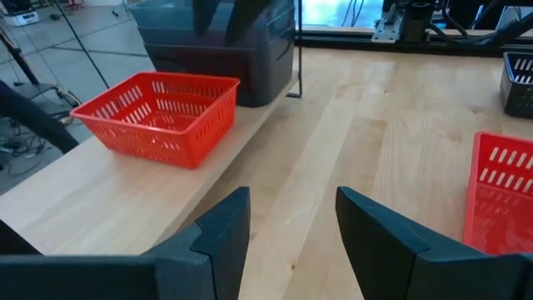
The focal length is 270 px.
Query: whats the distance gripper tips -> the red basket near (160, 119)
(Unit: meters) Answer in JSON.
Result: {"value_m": 0.318}
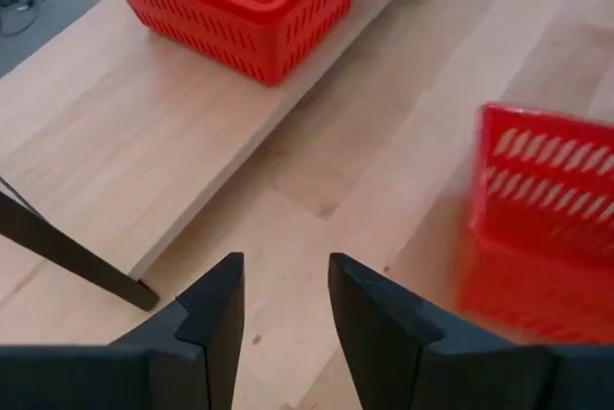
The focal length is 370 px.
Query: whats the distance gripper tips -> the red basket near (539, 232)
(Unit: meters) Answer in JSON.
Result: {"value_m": 0.192}
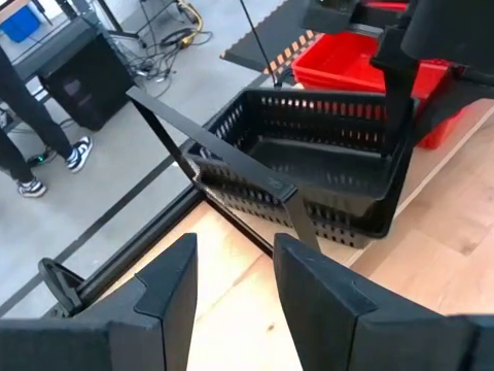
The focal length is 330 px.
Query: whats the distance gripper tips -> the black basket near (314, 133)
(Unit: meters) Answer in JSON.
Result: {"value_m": 0.250}
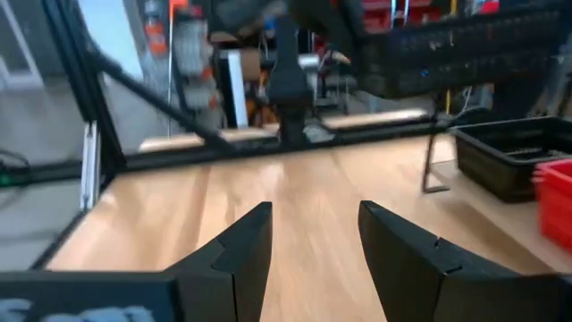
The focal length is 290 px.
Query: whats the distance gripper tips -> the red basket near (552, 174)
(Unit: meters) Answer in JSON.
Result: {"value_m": 0.259}
